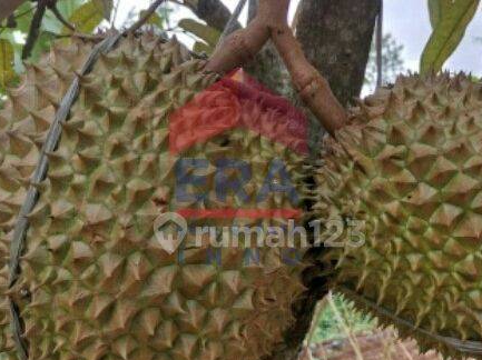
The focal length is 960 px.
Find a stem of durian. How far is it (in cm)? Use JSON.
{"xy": [308, 81], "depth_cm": 68.7}
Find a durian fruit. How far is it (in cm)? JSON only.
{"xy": [117, 250], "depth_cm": 63.9}
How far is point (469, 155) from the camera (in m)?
0.673
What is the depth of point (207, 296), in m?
0.663
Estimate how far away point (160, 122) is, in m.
0.661
